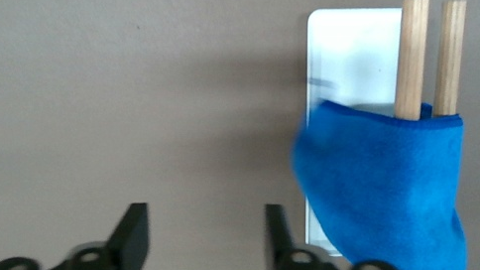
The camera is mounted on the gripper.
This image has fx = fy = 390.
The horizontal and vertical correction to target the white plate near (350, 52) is 12 centimetres right and 8 centimetres up.
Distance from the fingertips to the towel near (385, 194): 14 centimetres.
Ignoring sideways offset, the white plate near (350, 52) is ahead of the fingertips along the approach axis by 20 centimetres.
